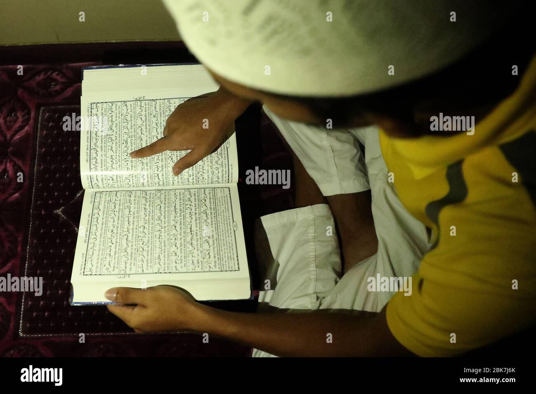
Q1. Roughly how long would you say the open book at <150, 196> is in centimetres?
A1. close to 34.1 centimeters

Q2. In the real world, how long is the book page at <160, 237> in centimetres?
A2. It measures roughly 22.5 centimeters.

